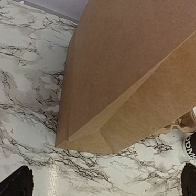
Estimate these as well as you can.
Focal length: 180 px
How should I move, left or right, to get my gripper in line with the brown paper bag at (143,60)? Right.
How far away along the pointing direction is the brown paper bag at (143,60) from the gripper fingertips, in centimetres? 6.6 cm.
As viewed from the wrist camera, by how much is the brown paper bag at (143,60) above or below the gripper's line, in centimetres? Up 4.9 cm.
